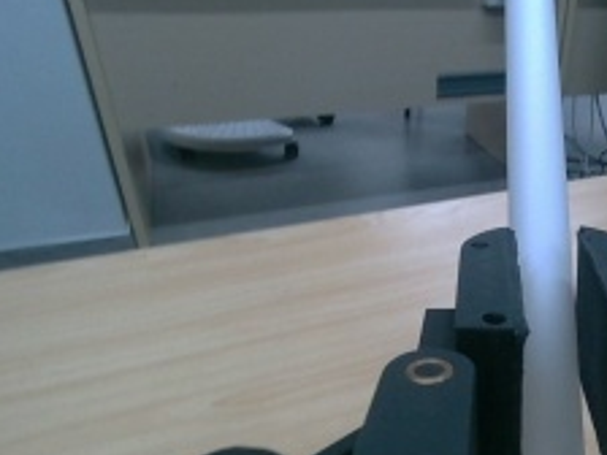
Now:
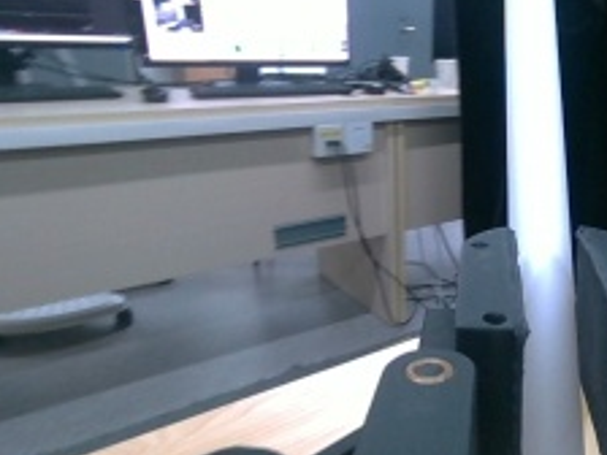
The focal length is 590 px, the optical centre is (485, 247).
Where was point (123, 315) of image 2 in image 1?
[290, 147]
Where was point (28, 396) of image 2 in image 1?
[215, 205]
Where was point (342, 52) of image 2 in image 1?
out of view
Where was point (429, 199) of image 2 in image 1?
[592, 66]
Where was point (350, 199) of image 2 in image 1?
hidden
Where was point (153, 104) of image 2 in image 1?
out of view
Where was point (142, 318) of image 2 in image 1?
[306, 152]
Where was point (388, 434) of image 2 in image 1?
on the gripper
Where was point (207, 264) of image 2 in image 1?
[373, 103]
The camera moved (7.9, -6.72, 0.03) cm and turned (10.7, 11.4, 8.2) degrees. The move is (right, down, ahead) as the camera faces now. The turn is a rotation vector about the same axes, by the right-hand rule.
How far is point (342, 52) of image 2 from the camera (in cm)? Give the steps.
In image 1: out of view, so can't triangulate
Depth by eye ≈ 182.0 cm
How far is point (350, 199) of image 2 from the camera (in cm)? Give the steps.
In image 1: hidden, so can't triangulate
Depth by eye ≈ 166.8 cm
